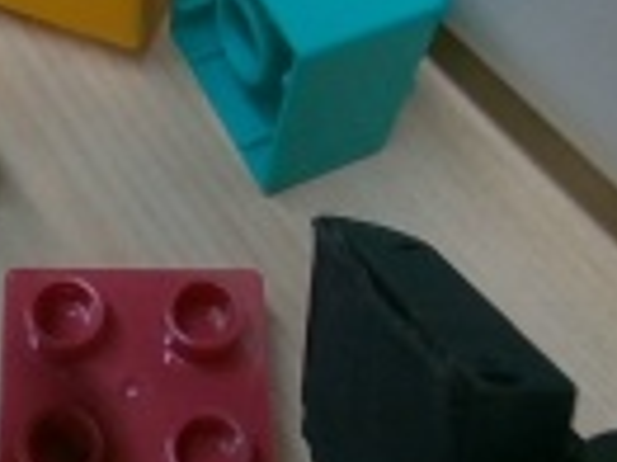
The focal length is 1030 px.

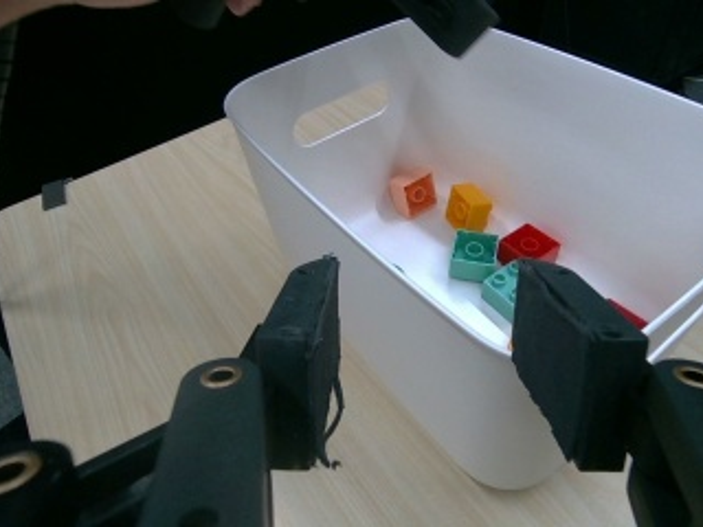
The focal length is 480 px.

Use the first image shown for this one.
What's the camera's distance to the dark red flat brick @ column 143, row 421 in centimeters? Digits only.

10.6

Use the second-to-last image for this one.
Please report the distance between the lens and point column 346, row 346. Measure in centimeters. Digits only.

9.1

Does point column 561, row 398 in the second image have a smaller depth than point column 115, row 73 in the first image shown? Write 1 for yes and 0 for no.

1

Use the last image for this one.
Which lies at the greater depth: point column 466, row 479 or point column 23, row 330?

point column 23, row 330

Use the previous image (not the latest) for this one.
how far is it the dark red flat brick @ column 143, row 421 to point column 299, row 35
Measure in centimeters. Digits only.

4.6

